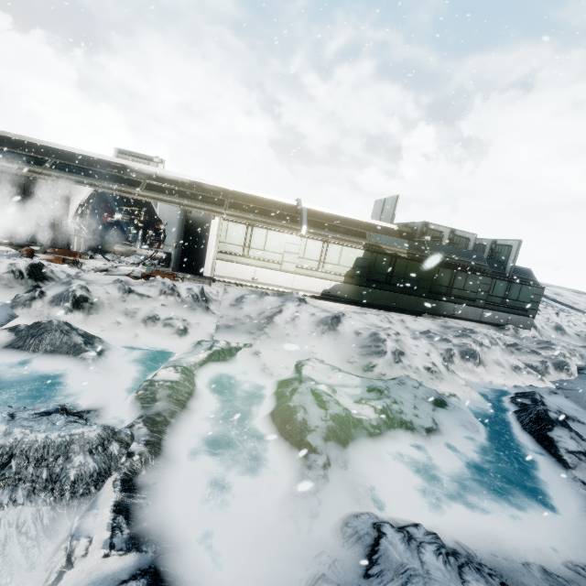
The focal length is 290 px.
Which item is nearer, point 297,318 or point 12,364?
point 12,364

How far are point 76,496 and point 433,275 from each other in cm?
1566

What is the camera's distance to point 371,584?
302 cm

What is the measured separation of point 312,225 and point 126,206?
1202cm

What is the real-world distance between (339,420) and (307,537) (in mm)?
2143

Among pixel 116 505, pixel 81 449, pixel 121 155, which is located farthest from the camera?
pixel 121 155

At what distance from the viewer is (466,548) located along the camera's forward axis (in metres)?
3.72

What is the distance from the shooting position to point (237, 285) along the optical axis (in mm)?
13430

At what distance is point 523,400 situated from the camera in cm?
870

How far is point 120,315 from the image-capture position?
27.4 feet

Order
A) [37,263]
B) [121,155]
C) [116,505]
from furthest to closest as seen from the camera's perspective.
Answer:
[121,155], [37,263], [116,505]

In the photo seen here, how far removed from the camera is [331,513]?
3932 mm

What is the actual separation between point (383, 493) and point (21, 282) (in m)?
10.5

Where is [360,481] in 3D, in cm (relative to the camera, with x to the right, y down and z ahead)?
(104, 292, 455)

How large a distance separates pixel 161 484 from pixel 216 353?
3.82 meters

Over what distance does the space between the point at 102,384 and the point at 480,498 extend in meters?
7.25

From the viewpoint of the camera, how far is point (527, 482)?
5.76 m

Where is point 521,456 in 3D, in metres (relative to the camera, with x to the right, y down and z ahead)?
(5.10, 3.65, 6.55)

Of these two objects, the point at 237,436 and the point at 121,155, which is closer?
the point at 237,436

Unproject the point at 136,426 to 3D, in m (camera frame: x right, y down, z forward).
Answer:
(-2.38, 2.03, 4.47)

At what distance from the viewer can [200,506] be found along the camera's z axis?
151 inches

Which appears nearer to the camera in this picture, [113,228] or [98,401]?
[98,401]

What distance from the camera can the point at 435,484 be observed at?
16.8ft
